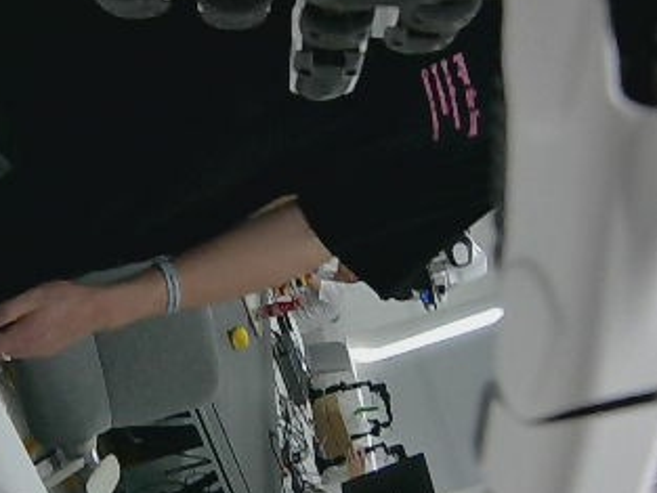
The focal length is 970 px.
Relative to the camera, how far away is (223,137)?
0.982 meters

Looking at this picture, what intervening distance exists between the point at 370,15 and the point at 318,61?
2.4cm

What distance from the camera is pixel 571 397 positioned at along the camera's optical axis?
0.397 ft

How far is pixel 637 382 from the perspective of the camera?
0.119 m

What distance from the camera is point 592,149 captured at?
0.307ft

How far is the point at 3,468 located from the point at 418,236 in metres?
0.513

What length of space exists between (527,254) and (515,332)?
0.59 inches

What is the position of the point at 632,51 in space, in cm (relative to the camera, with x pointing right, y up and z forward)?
(2.5, 1.6, 8.4)

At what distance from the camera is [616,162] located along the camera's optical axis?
93 millimetres

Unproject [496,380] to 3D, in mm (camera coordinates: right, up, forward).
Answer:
(22, -18, 131)

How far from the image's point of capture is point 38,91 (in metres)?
0.955

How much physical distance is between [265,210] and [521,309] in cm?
92.2

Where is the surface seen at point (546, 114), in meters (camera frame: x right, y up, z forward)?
(0.021, 0.013, 0.095)

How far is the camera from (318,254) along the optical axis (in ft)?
3.413

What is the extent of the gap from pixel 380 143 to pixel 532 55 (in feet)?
2.996

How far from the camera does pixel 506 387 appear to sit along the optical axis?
0.128m

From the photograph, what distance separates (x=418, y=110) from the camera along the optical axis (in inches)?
39.17

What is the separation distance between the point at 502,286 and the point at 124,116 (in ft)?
2.928
